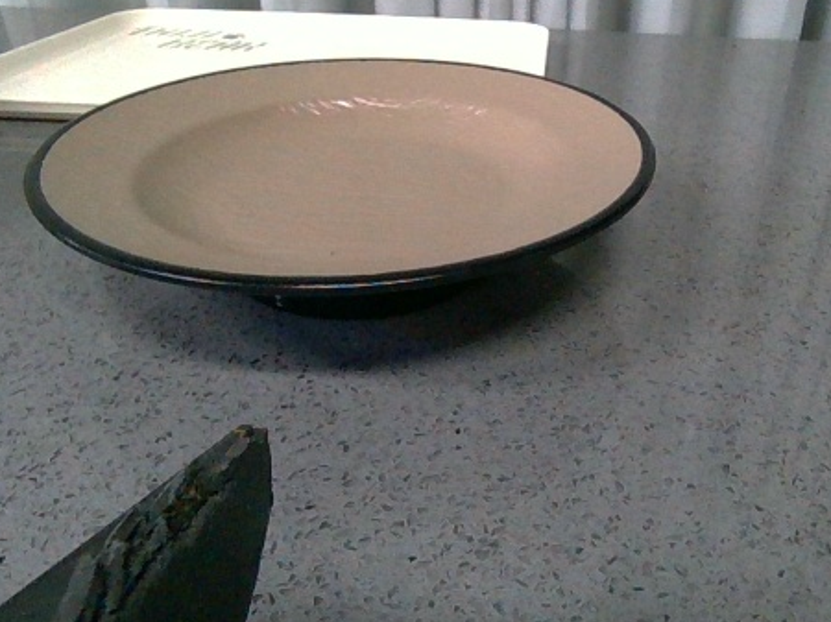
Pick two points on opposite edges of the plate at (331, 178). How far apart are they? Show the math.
Physical span ≈ 20.4 cm
Edge pixels: (26, 178), (650, 178)
Apparent span = 650 − 26 = 624 px
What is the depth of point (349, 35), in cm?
64.0
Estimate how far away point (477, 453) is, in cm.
20.5
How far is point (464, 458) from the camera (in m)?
0.20
